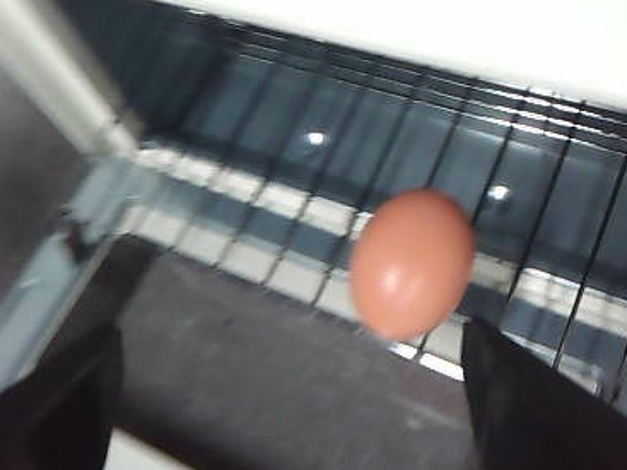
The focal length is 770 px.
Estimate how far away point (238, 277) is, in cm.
40.6
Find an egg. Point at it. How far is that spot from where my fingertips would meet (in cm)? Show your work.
Where the fingertips would meet: pixel (296, 344), depth ≈ 12.3 cm
Egg: pixel (412, 262), depth ≈ 28.2 cm
Forward = object depth - fingertip depth = 28.2 - 12.3 = 15.9 cm
Right of the fingertips ≈ 4.4 cm
Down from the fingertips ≈ 0.8 cm
Distance = √(forward² + right² + down²) = √(15.9² + 4.4² + 0.8²) = 16.5 cm
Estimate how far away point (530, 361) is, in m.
0.104
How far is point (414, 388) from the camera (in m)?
0.355
